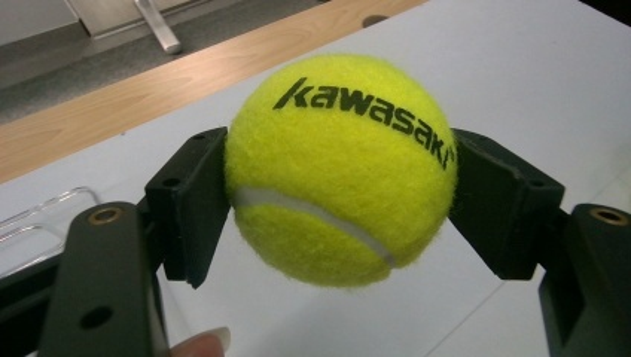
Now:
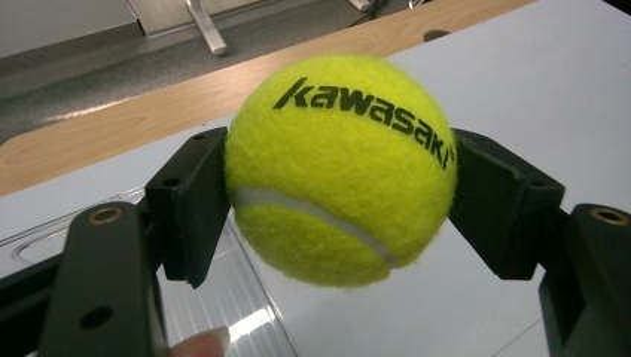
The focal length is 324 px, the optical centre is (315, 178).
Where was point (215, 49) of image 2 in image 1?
[167, 47]
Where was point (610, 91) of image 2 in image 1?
[543, 69]
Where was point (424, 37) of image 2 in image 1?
[363, 23]
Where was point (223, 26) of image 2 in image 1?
[175, 21]
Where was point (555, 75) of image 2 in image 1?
[492, 55]
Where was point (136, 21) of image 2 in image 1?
[78, 21]
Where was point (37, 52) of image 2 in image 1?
out of view
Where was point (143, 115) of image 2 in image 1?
[60, 126]
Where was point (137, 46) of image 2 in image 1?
[83, 49]
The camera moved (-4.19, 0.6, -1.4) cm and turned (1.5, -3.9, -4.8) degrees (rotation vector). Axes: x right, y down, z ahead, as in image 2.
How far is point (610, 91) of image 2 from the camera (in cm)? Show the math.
In image 1: (543, 69)
Lens distortion: small
Without the rotation = (543, 69) rotated by (-1.5, 3.9, 4.8) degrees = (584, 94)
Parallax in x = 584 − 610 = -26 px
Pixels from centre = 584 − 315 = 269 px
Depth = (focal length × move right − pixels from centre × move ahead) ÷ parallax = (324 × (-4.19) − 269 × (-1.4)) ÷ (-26) = (-1357.56 − (-376.6)) ÷ (-26) = -980.96 ÷ (-26) = 37.7 cm
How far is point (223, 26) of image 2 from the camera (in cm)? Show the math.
In image 1: (175, 21)
Lens distortion: small
Without the rotation = (175, 21) rotated by (-1.5, 3.9, 4.8) degrees = (215, 25)
Parallax in x = 215 − 223 = -8 px, too small to triangulate
Estimated depth ≈ 159.8 cm
